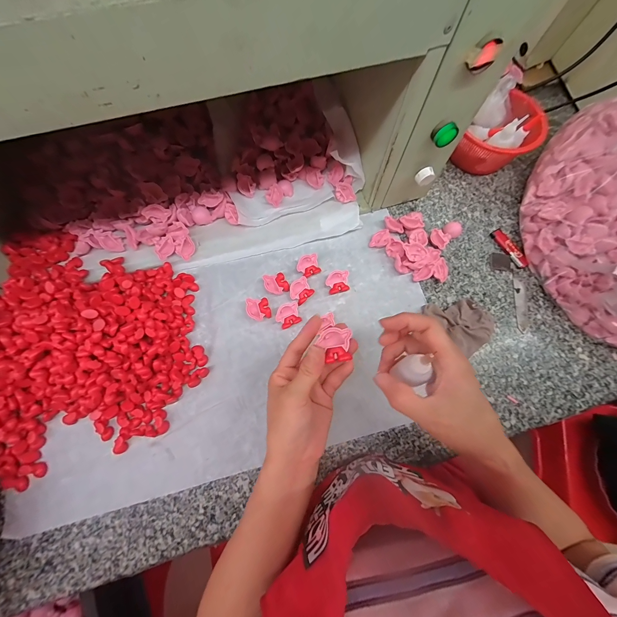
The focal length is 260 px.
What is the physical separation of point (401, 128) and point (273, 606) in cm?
46.5

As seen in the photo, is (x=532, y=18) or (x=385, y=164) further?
(x=532, y=18)

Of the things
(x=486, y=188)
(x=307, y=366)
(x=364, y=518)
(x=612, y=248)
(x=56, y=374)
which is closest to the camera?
(x=364, y=518)

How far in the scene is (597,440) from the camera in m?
0.546

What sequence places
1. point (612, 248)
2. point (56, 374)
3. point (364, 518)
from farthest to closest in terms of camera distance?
point (612, 248) → point (56, 374) → point (364, 518)

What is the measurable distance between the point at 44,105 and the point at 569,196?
616 millimetres

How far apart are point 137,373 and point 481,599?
38.3cm

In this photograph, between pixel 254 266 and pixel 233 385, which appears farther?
pixel 254 266

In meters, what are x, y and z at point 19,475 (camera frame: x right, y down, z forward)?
(-0.353, 0.205, 0.323)

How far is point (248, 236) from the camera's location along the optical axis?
0.424 meters

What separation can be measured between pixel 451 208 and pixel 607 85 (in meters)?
0.368

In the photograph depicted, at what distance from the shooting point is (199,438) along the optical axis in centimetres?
34.6

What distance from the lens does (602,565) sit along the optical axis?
0.222 metres

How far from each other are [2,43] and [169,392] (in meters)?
0.338

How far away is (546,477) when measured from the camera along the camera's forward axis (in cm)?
62.5

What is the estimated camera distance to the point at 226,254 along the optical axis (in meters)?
0.422

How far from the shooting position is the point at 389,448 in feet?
1.153

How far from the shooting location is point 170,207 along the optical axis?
0.408 meters

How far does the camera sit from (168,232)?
40.6 centimetres

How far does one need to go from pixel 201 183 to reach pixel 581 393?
652mm

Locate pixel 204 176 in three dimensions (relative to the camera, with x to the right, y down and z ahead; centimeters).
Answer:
(-16.8, -21.4, 42.9)

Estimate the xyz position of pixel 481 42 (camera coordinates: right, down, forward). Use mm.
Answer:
(156, -239, 238)
